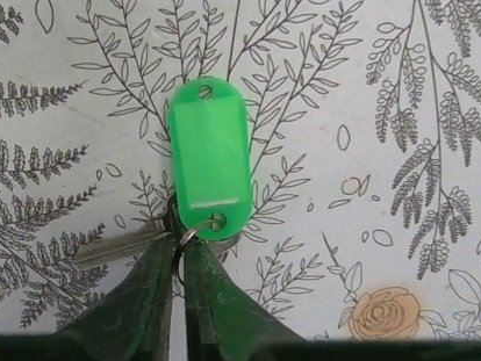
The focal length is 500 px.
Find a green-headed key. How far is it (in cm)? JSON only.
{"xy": [208, 113], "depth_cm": 13.0}
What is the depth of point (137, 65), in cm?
13.4
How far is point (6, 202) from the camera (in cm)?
14.8
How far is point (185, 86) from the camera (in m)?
0.13
